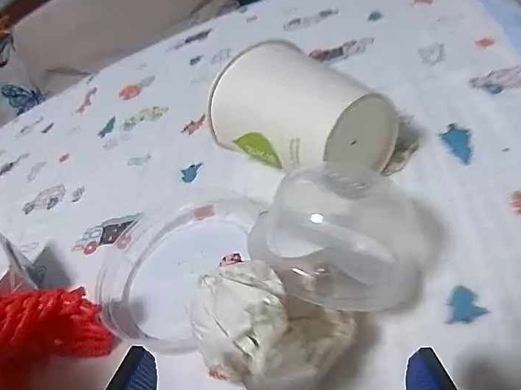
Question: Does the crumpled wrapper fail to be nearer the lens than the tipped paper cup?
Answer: no

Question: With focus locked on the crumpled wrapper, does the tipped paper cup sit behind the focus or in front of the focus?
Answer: behind the focus

